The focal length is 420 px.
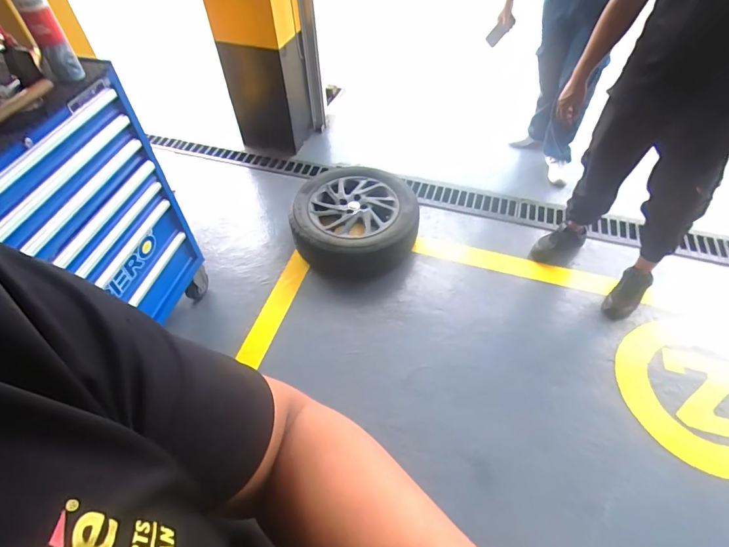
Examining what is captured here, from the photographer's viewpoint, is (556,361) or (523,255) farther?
(523,255)

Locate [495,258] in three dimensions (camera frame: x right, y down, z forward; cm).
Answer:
(59.9, -6.7, 189.8)

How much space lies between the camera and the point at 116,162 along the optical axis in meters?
1.298

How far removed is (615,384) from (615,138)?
869 mm

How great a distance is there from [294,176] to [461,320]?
1289mm

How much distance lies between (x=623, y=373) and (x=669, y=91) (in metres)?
0.962

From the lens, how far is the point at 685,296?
67.12 inches

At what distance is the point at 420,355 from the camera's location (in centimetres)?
159.6

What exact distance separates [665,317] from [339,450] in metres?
1.838

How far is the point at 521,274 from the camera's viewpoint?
1.834 meters

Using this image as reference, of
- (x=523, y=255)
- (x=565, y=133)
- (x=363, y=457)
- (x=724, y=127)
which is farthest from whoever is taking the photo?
(x=565, y=133)

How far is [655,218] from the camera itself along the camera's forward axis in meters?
1.552

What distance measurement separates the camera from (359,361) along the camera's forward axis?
1590 mm

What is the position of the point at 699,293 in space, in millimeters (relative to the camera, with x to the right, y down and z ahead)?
(1375, 82, 1711)

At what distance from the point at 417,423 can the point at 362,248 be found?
71.1 cm

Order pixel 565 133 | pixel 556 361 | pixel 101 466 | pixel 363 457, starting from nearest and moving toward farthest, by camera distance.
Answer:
pixel 101 466, pixel 363 457, pixel 556 361, pixel 565 133

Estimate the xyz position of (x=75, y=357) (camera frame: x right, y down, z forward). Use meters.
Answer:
(-0.122, 0.036, 0.176)

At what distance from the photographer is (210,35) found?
7.676 feet

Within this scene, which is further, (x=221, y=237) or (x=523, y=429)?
(x=221, y=237)

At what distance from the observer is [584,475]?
50.29 inches

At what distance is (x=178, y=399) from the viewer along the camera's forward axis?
22.9 centimetres

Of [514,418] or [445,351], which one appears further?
[445,351]

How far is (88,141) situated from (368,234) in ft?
3.400
